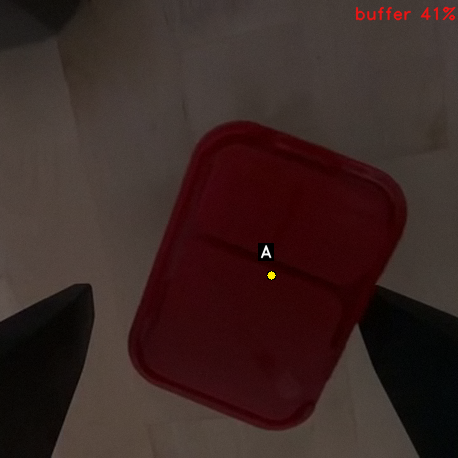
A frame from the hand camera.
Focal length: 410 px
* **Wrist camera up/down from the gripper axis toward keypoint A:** Up.
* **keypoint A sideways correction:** 0.008 m right.
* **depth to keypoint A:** 0.094 m.
